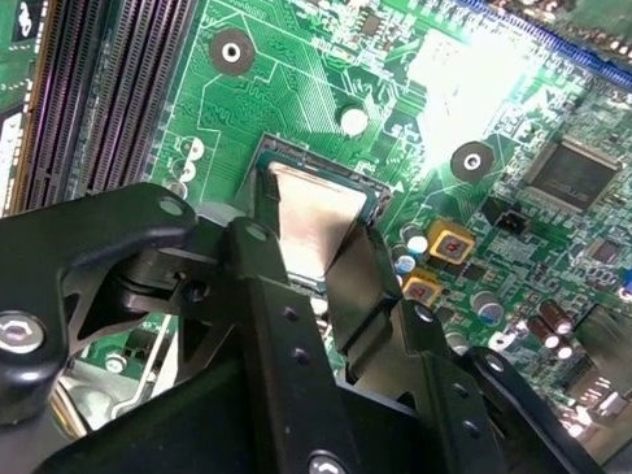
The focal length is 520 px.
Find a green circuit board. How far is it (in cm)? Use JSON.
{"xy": [440, 75], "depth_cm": 13.8}
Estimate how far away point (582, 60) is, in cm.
12.6
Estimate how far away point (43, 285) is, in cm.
7.4
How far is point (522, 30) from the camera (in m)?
0.130
